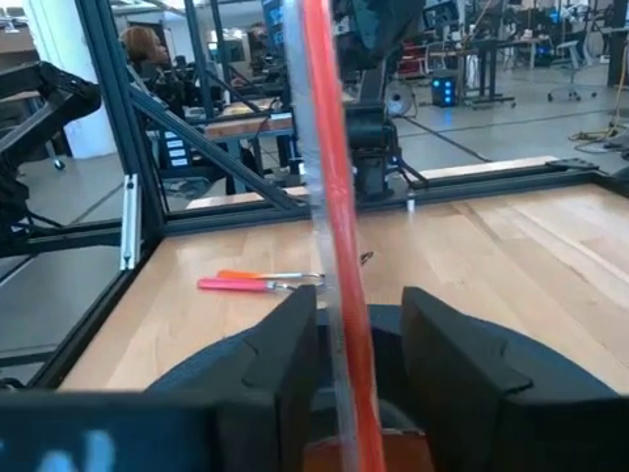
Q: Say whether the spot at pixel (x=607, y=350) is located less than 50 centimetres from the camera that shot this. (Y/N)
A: Y
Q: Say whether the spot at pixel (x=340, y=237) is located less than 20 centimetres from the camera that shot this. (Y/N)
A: Y
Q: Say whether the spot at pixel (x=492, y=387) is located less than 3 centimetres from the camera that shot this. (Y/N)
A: N
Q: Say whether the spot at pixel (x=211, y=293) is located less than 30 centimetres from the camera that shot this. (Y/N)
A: N
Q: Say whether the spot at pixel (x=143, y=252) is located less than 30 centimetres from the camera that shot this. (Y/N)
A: N
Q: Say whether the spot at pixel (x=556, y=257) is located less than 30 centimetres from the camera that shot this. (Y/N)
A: N
